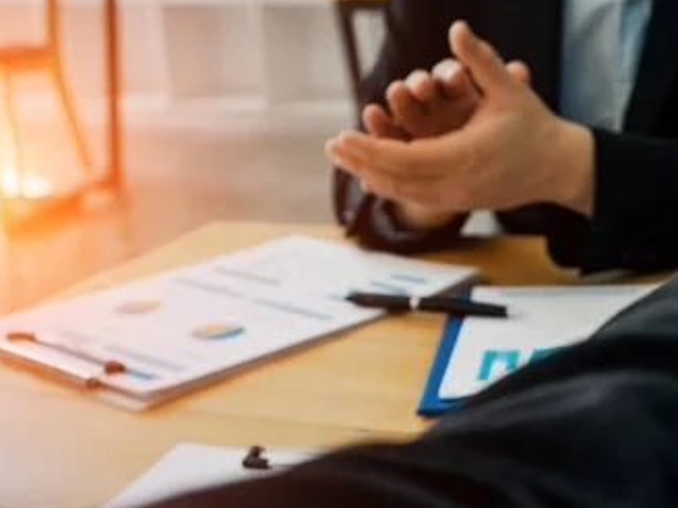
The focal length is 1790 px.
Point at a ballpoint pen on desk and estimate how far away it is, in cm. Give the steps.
Pixel: (426, 304)
Edges: (346, 298), (507, 310)
Span in pixels = sqrt((507 - 346)^2 + (310 - 298)^2) = 161 px
True span: about 10.1 cm
Distance from the camera = focal length * true span / span in pixels = 1790 * 10.1 / 161 = 112.3 cm
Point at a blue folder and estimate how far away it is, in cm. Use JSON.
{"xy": [447, 350], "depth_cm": 105.7}
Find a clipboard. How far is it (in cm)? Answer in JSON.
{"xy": [205, 319], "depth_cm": 110.3}
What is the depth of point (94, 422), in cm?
98.1
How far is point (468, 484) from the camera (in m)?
0.587
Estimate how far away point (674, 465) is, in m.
0.613
